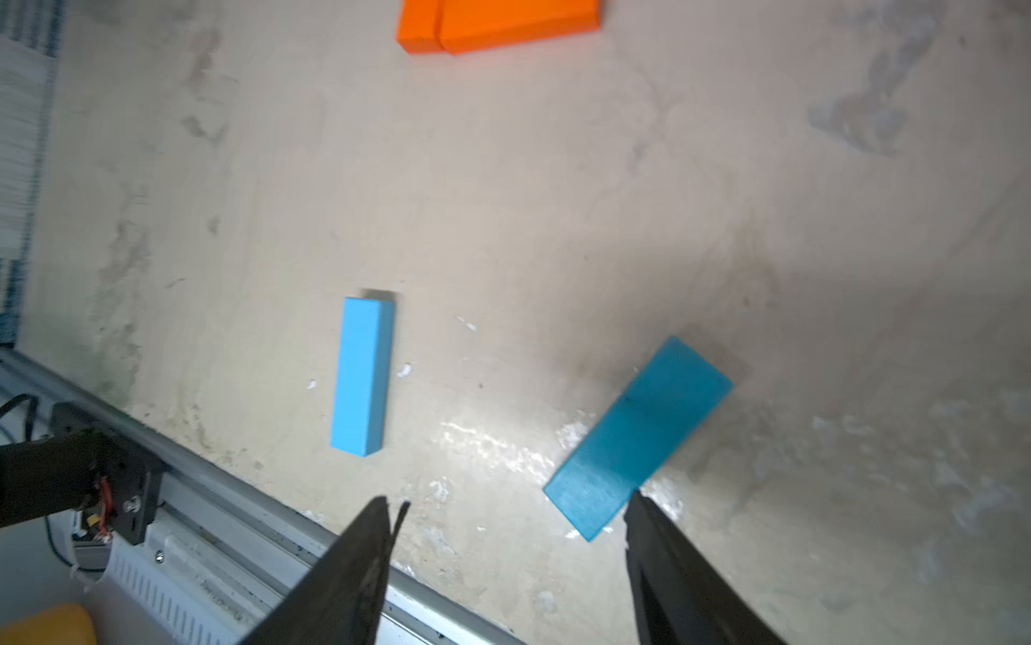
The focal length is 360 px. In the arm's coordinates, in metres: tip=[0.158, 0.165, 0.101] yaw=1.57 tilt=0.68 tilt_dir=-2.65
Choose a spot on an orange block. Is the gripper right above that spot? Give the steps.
Orange block: at (481, 23)
Spot straight below the gripper: (571, 461)
Offset right in the picture ≈ -0.043 m
Offset up in the picture ≈ 0.212 m
Picture right, in the arm's axes = (cos(yaw), sin(yaw)) = (cos(1.57), sin(1.57)) = (0.001, 1.000)
Picture up, in the arm's axes = (-sin(yaw), cos(yaw)) = (-1.000, 0.001)
Move = offset right · picture right + offset up · picture up = -0.043 · (0.001, 1.000) + 0.212 · (-1.000, 0.001) = (-0.212, -0.043) m
Goal = tip + move = (0.158, 0.165) + (-0.212, -0.043) = (-0.054, 0.122) m
Length of the move = √((-0.212)² + (-0.043)²) = 0.216 m
Lined up (within 0.02 m)? 0.216 ≥ 0.02, so no
